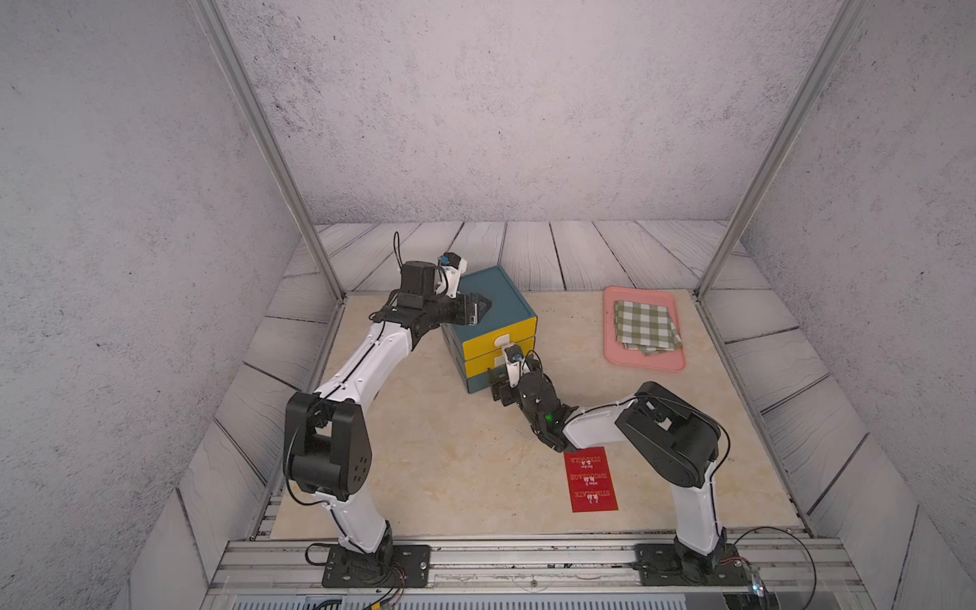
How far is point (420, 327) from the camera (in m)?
0.657
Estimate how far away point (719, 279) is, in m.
1.194
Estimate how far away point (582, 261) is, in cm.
118.7
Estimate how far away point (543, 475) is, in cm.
86.4
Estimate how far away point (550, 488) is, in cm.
84.8
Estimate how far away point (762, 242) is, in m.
0.998
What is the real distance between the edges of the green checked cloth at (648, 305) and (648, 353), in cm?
16.5
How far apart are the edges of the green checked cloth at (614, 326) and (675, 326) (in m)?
0.177
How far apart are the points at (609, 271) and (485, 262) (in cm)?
39.5
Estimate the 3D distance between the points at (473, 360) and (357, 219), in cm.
53.6
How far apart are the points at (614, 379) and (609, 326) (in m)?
0.181
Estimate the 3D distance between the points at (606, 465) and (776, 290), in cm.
60.1
